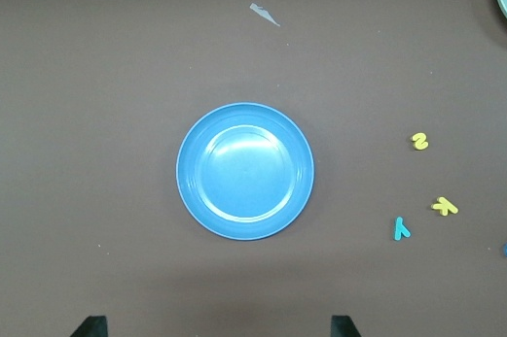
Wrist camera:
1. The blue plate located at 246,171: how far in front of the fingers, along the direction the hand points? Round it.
approximately 0.40 m
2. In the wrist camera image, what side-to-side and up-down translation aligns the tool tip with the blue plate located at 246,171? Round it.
0.01 m to the right, then 0.04 m up
